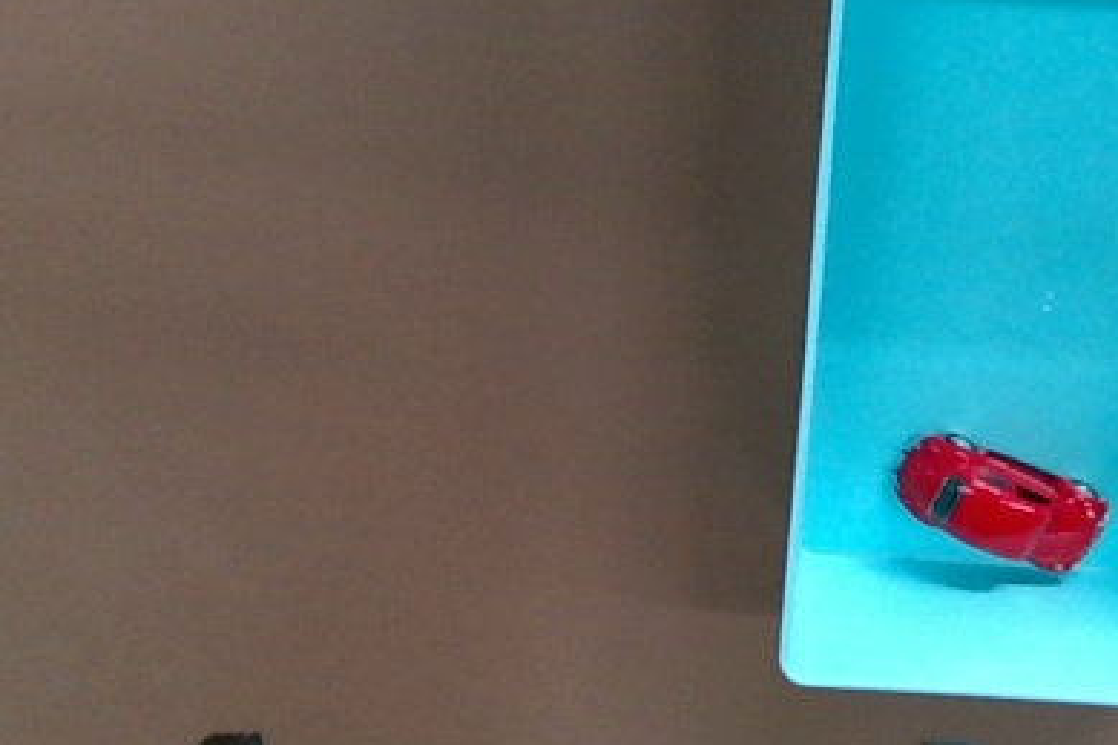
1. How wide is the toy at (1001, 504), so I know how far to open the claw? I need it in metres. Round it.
roughly 0.04 metres
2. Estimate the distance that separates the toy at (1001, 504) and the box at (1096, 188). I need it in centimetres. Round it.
roughly 15 centimetres
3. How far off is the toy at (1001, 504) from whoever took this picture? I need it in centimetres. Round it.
roughly 50 centimetres
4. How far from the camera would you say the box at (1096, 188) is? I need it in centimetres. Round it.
roughly 49 centimetres
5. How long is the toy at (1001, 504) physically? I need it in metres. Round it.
roughly 0.10 metres
